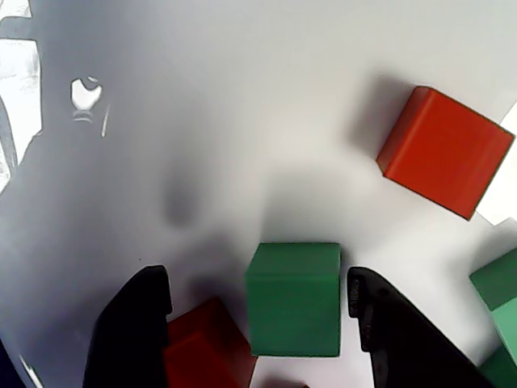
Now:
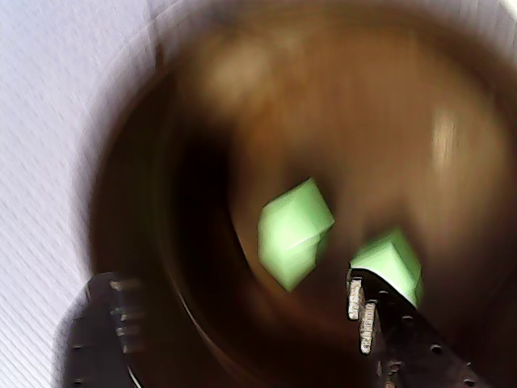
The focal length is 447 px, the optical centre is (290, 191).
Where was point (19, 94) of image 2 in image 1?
out of view
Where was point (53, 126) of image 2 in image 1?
out of view
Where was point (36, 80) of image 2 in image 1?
out of view
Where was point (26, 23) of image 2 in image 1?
out of view
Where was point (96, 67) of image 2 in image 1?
out of view
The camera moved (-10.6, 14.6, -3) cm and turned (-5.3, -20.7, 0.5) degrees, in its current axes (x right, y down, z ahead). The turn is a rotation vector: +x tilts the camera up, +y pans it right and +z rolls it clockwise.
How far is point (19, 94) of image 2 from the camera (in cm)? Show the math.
Same point in image 1: out of view, so can't triangulate
Depth by eye: about 22.7 cm
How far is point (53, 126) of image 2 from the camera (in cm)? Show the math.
Same point in image 1: out of view, so can't triangulate
Depth by eye: about 23.1 cm
